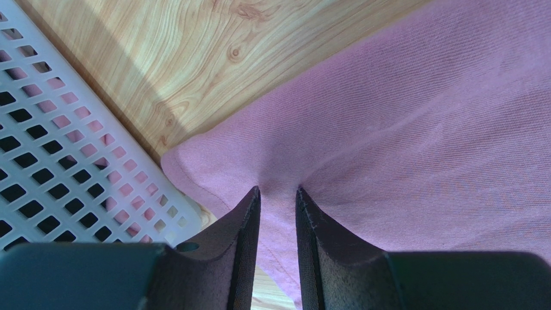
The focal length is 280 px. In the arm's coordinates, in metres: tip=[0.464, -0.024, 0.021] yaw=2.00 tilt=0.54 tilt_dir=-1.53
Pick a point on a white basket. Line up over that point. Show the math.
White basket: at (58, 161)
Going straight down, the gripper lands at: (278, 193)
Error right in the image ~ -0.106 m
Error up in the image ~ 0.013 m
Image right, in the arm's axes = (cos(yaw), sin(yaw)) = (cos(2.00), sin(2.00)) = (-0.416, 0.909)
Image up, in the arm's axes = (-sin(yaw), cos(yaw)) = (-0.909, -0.416)
Move = error right * image right + error up * image up = -0.106 * (-0.416, 0.909) + 0.013 * (-0.909, -0.416) = (0.032, -0.102) m
New position = tip + move = (0.464, -0.024) + (0.032, -0.102) = (0.496, -0.126) m
Length of the move = sqrt(0.032**2 + (-0.102)**2) = 0.107 m
Lined up before moving (within 0.02 m)? 0.107 >= 0.02, so no
